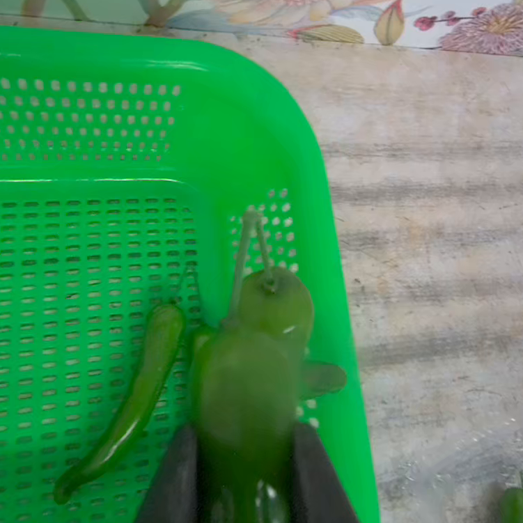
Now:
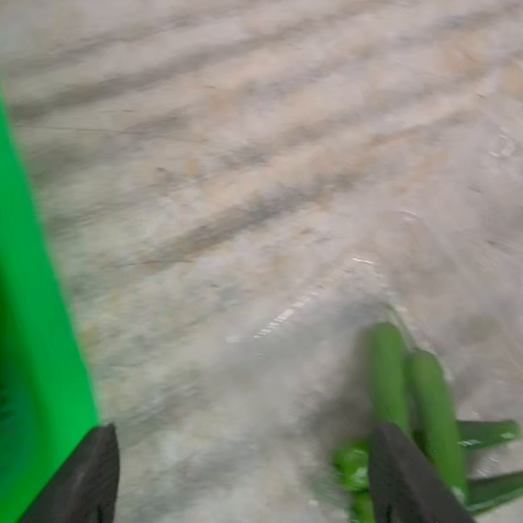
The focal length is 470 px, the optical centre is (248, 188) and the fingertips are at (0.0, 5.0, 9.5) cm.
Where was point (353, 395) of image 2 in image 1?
out of view
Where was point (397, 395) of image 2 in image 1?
out of view
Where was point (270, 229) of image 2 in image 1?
[435, 366]
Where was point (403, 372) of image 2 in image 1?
out of view
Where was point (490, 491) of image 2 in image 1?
out of view
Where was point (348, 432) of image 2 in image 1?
out of view
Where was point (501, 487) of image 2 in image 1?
out of view
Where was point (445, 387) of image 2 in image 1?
out of view
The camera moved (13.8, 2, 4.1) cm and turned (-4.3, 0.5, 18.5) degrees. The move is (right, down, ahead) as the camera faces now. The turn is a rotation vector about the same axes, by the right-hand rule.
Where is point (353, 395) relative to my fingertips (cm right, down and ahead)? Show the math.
In image 1: out of view, so can't triangulate
Depth ≈ 26.8 cm
Right of the camera ≈ 6.1 cm
Down from the camera ≈ 11.1 cm
From the fingertips = (right, down, depth) - fingertips = (6.1, 11.1, 26.8) - (0.0, 5.0, 9.5) = (6.1, 6.1, 17.3) cm
If I closed now, would that point be between the fingertips? no
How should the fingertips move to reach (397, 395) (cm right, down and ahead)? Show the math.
In image 1: out of view, so can't triangulate
Depth ≈ 24.3 cm
Right of the camera ≈ 7.8 cm
Down from the camera ≈ 10.0 cm
From the fingertips = (right, down, depth) - fingertips = (7.8, 10.0, 24.3) - (0.0, 5.0, 9.5) = (7.8, 5.0, 14.8) cm
If I closed now, would that point be between the fingertips? no
